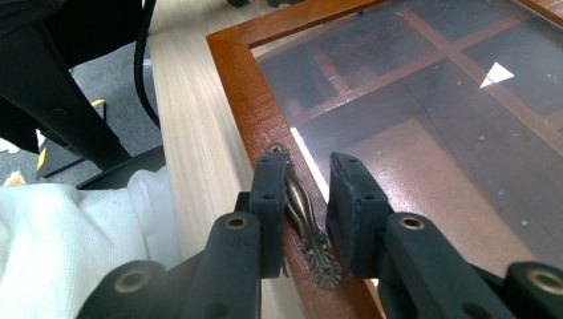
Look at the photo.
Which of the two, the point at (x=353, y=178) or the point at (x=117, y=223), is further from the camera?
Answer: The point at (x=117, y=223) is farther.
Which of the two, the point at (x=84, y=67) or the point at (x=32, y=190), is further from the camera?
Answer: The point at (x=84, y=67) is farther.
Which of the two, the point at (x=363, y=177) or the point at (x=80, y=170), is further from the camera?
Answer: The point at (x=80, y=170) is farther.
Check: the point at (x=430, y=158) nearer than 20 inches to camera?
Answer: Yes
